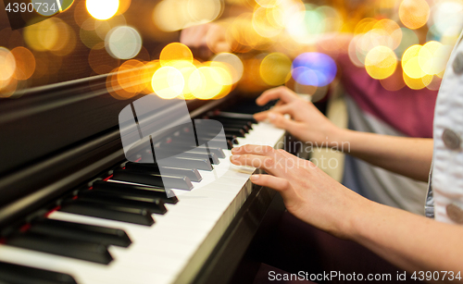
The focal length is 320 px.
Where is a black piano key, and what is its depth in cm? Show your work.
Pixel: (62, 247)
Opposite edges: (8, 238), (111, 256)
Size in the image = √((111 − 8)² + (256 − 238)²) = 105 px
Real size ≈ 8.5 cm
Depth = focal length × real size / size in the image = 320 × 8.5 / 105 = 25.9 cm
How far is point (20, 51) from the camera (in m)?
0.311
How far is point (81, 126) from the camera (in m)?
0.344
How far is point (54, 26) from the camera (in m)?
0.349
